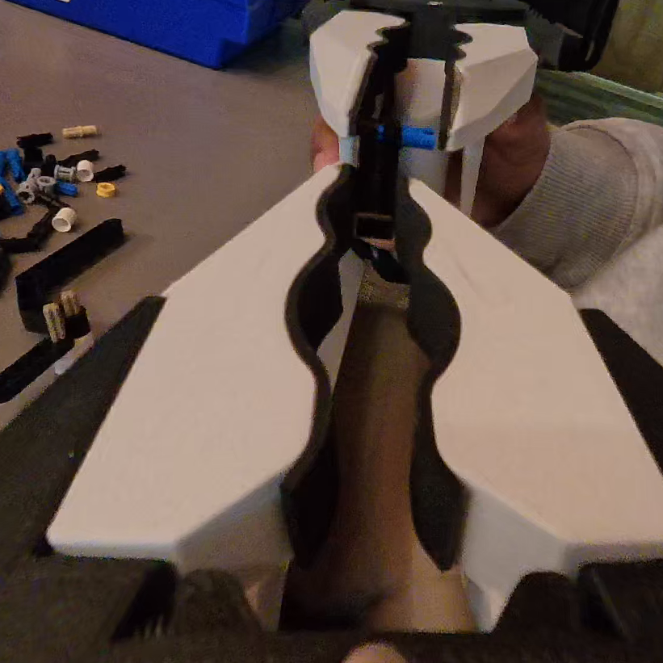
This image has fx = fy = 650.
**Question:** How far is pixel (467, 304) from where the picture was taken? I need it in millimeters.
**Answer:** 94

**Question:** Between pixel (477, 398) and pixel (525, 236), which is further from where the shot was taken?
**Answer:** pixel (525, 236)

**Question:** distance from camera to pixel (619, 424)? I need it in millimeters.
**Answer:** 76

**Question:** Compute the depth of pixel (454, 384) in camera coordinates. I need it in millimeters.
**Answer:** 82

